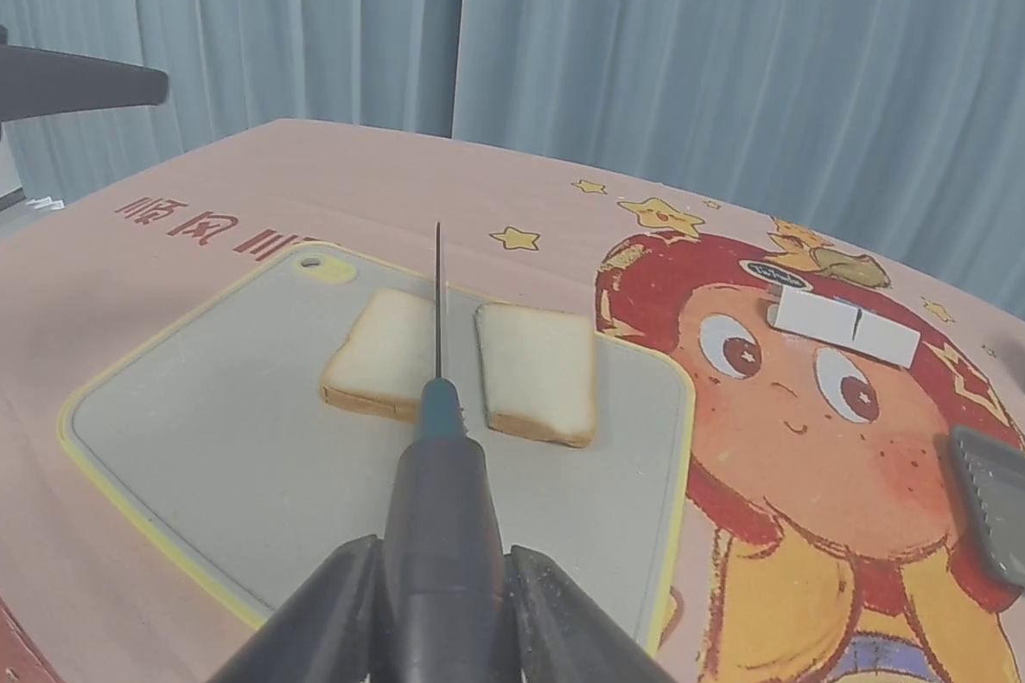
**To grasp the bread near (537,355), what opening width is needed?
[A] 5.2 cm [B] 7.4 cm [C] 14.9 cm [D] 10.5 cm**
A

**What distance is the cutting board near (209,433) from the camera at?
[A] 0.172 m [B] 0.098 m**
A

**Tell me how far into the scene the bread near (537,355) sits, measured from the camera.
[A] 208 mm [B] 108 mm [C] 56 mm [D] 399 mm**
A

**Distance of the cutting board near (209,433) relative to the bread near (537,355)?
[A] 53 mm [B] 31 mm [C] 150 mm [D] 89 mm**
C

